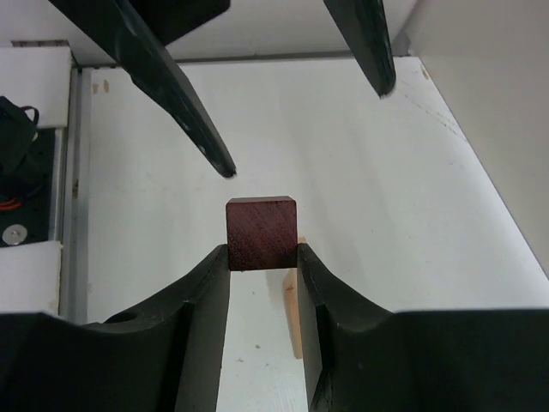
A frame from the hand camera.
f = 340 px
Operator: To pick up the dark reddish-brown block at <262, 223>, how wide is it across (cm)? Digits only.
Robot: 2.9
